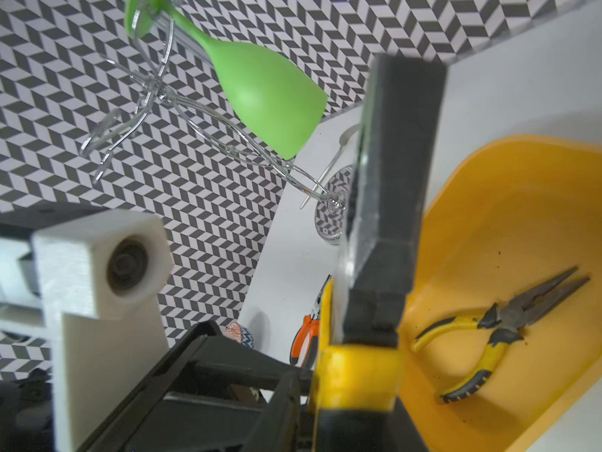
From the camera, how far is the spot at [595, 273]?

About 194 mm.

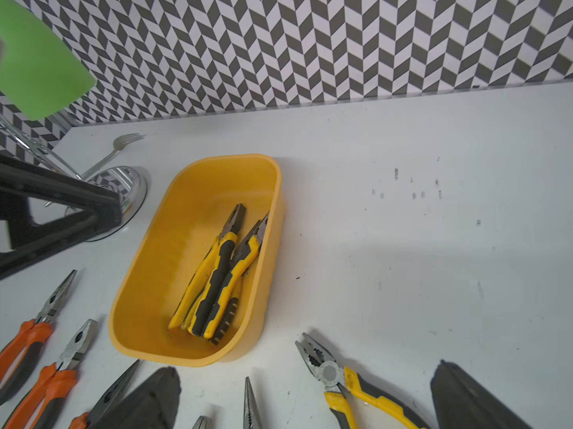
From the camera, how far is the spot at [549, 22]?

About 345 mm.

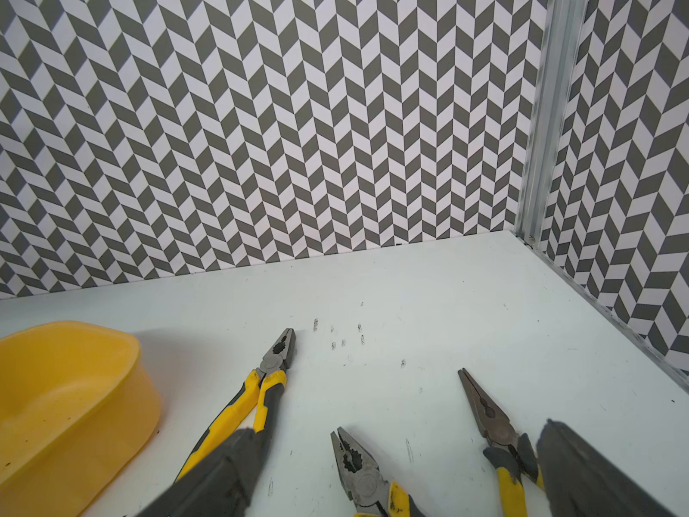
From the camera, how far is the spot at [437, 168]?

About 429 mm.

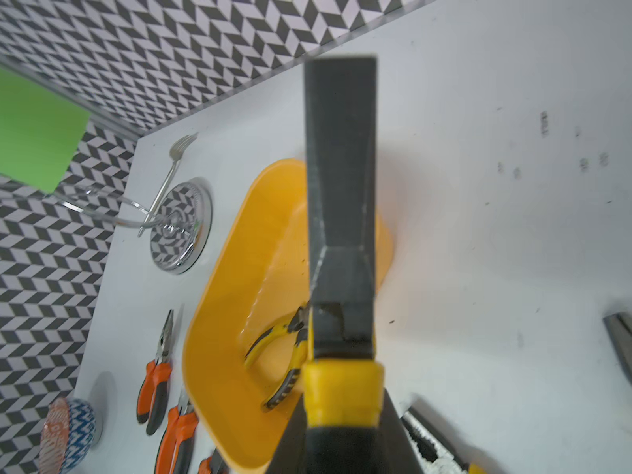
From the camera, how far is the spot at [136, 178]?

About 611 mm.

